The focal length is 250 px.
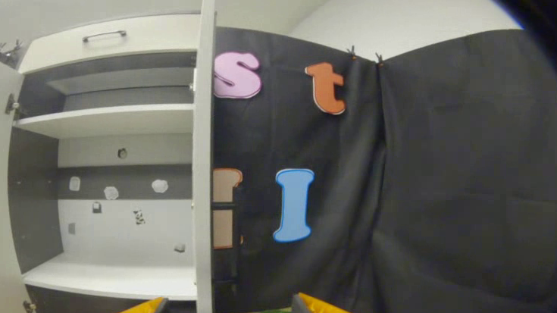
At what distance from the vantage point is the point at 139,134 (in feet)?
2.167

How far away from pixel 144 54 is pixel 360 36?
1.434 metres

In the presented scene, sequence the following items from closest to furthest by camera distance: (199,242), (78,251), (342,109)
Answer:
1. (199,242)
2. (78,251)
3. (342,109)

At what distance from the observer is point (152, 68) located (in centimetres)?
54.4

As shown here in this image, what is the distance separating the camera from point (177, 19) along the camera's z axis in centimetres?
48.5

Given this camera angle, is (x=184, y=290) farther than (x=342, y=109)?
No

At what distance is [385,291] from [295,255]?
49.3cm

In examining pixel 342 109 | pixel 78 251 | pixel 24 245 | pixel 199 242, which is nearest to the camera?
pixel 199 242

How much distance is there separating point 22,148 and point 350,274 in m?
1.373

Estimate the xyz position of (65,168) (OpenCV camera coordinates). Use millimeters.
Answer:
(-642, 7, 540)

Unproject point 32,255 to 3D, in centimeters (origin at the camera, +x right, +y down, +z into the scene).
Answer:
(-63.4, 25.9, 33.7)

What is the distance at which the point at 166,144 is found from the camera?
2.262 ft

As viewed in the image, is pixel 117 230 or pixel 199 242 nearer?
pixel 199 242

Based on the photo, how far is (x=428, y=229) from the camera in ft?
2.658

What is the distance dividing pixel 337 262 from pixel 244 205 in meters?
0.533

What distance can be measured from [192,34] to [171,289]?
2.264 feet

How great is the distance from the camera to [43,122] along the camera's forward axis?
1.215 feet

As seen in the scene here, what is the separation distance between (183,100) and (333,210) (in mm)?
735

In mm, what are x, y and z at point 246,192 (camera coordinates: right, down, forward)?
(-112, 143, 855)

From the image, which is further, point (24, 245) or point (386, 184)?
point (386, 184)

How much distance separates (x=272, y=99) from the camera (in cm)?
92.8

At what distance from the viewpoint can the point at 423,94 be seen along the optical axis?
89.9 cm

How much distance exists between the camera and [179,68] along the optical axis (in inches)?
22.48
